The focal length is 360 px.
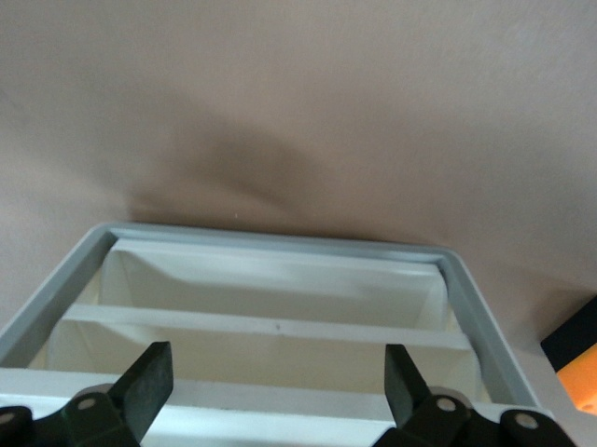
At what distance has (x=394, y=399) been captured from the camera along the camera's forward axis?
0.14 metres

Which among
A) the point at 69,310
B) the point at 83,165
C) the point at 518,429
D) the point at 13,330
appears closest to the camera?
the point at 518,429

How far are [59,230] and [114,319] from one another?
0.449ft

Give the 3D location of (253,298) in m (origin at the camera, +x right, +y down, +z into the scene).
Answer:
(-0.040, 0.059, 0.302)

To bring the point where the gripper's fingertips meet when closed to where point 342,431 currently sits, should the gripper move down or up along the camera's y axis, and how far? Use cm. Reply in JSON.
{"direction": "down", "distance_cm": 3.1}

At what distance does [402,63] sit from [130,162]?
0.20 metres

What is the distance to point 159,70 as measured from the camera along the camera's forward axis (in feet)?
0.74

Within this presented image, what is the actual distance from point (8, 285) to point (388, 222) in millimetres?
360

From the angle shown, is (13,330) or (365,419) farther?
(13,330)

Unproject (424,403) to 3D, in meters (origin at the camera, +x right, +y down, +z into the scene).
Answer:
(0.037, 0.053, 0.108)

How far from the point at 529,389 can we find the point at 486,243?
0.12 meters

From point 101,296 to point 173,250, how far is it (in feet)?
0.19

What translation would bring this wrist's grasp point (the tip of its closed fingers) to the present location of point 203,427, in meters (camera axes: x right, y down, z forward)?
(-0.035, 0.030, 0.001)

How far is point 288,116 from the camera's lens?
9.32 inches

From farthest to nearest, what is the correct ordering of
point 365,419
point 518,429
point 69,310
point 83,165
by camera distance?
1. point 83,165
2. point 69,310
3. point 365,419
4. point 518,429

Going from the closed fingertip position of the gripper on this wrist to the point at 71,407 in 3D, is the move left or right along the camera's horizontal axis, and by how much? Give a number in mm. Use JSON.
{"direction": "left", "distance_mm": 55}

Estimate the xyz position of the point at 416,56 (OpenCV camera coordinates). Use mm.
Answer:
(68, -101, 212)

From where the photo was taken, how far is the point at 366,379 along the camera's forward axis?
0.792ft

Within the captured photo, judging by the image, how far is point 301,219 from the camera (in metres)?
0.28

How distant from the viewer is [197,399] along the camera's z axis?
0.16 metres

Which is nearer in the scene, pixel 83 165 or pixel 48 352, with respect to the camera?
pixel 48 352

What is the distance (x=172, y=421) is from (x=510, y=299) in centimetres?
28.8

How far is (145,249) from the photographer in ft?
0.90

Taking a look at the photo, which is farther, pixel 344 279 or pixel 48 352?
pixel 344 279

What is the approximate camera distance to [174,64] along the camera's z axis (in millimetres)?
223

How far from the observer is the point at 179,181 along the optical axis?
0.27 m

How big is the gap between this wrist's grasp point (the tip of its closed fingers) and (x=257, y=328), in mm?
57
